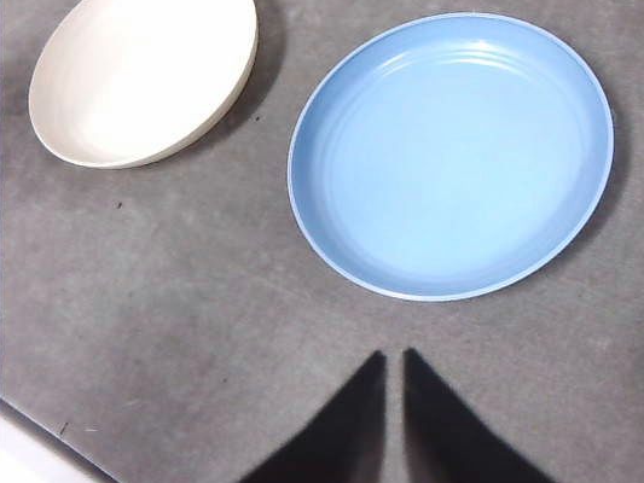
When adding a border on one side to centre the white plate at (145,64), which side gets the border, left or right? Left.
Does dragging the white plate at (145,64) rightward take it away from the middle of the image? No.
When adding a border on one side to centre the blue plate at (451,151), which side gets the border, left or right? Right.
